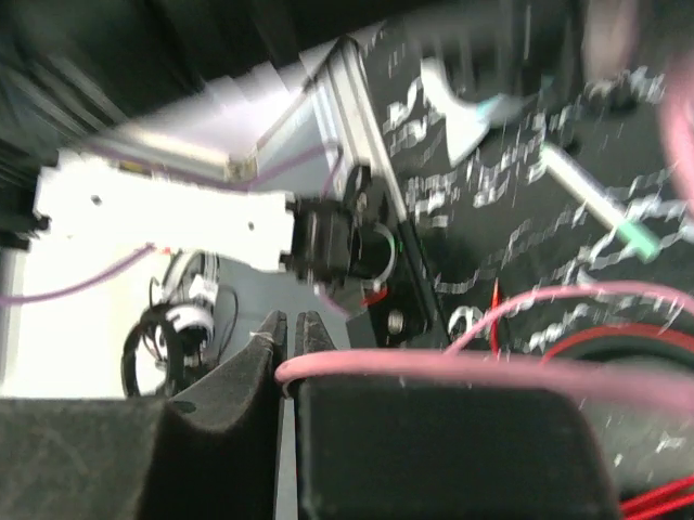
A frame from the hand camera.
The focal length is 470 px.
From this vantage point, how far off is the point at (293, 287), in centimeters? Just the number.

64.7

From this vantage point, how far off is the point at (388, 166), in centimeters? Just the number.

54.6

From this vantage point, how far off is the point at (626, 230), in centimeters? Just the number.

35.2

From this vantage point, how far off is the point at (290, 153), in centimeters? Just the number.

70.2

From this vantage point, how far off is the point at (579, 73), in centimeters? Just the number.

8.0

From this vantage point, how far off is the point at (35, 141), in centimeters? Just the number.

9.8

